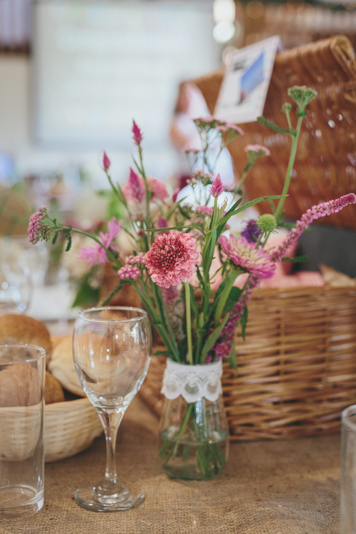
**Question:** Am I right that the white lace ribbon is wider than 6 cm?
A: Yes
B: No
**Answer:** B

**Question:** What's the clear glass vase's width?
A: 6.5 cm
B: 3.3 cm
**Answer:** A

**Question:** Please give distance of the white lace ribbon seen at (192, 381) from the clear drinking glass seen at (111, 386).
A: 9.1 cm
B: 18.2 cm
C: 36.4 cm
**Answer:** A

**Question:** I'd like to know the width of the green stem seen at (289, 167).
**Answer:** 0.4 cm.

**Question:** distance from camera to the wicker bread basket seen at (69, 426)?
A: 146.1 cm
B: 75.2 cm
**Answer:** B

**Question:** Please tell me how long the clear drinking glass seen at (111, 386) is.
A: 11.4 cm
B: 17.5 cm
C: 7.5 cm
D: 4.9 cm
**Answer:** B

